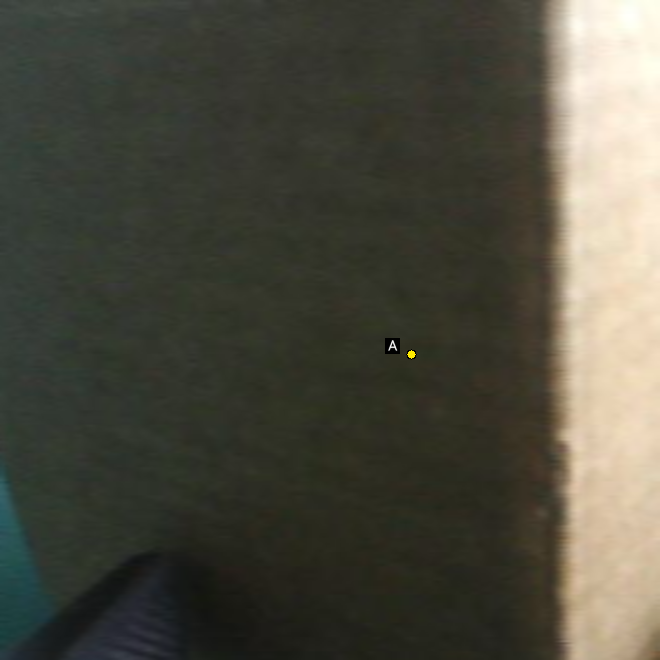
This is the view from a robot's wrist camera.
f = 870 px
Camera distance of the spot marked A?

roughly 3.2 inches

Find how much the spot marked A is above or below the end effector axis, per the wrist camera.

1.8 inches up

